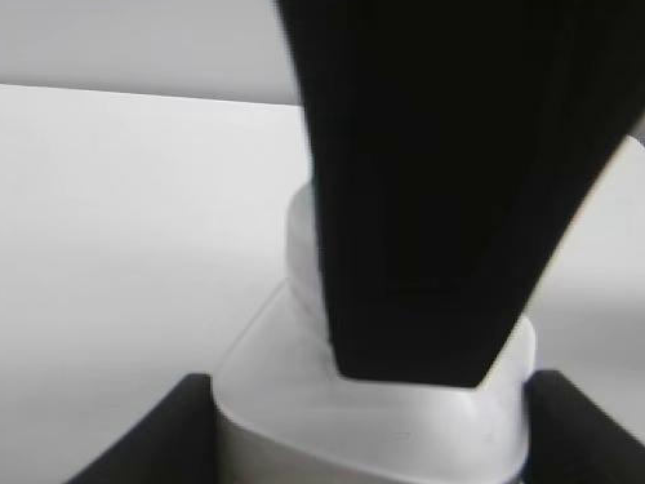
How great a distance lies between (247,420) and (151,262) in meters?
0.23

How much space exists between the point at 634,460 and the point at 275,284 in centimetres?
23.4

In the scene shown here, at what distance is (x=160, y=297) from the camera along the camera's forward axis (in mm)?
297

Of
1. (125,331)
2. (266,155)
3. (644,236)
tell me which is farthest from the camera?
(266,155)

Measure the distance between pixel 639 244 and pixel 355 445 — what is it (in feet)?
1.03

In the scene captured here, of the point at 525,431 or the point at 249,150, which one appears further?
the point at 249,150

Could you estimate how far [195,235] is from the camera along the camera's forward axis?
34.7 centimetres

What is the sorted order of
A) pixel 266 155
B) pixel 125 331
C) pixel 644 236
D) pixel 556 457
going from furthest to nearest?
pixel 266 155 → pixel 644 236 → pixel 125 331 → pixel 556 457

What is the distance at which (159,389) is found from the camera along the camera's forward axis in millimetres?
248

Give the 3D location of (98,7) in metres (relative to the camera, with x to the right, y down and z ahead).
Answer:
(-0.172, -0.181, 0.502)

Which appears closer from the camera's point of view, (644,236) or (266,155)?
(644,236)

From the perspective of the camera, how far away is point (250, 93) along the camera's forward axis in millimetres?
531

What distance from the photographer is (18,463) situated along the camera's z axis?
0.22m

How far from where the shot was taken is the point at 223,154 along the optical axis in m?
0.44

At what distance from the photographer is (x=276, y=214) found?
0.37m

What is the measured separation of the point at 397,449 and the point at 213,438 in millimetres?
34

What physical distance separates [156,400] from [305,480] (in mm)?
151

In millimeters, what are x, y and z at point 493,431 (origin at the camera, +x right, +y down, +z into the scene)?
(29, 32, 107)

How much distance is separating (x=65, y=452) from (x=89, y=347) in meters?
0.05

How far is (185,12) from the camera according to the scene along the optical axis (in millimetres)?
499

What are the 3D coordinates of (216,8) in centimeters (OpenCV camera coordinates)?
(-8.2, -18.0, 49.6)

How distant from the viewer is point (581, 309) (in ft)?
0.99

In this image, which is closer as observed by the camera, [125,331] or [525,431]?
[525,431]
